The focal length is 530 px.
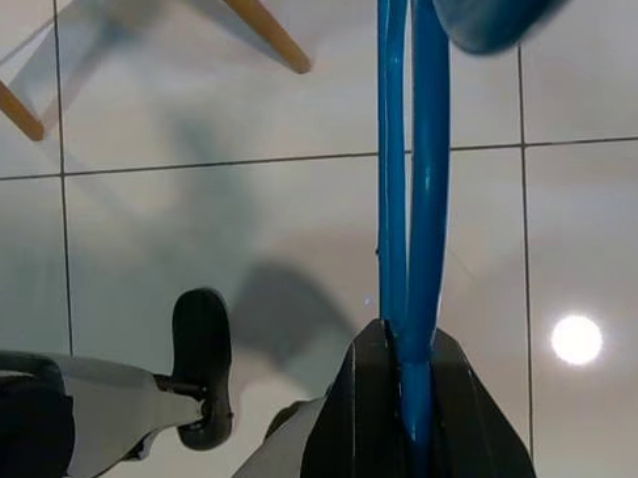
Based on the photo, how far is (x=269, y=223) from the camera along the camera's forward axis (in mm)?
634

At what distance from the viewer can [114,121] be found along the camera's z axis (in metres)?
0.69

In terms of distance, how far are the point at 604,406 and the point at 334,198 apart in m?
0.38

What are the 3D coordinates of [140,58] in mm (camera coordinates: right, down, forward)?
(-224, -227, 688)

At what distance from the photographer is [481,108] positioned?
0.59 meters

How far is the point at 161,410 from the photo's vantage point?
0.51 m

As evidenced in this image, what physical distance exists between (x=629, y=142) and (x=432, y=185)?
0.59 meters

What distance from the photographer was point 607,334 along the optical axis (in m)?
0.55

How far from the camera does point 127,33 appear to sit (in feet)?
2.28

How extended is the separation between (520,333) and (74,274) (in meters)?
0.56

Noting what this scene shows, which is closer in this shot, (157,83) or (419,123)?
(419,123)

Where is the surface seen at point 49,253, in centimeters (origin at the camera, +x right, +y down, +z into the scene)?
(-35.3, 2.0, 71.2)

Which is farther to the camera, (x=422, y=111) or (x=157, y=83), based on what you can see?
(x=157, y=83)

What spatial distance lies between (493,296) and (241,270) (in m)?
0.30

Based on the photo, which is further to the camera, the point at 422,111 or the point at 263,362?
the point at 263,362

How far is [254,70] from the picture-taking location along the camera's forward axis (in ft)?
2.13

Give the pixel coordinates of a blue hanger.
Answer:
[405, 149]

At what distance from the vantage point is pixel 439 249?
0.07 meters
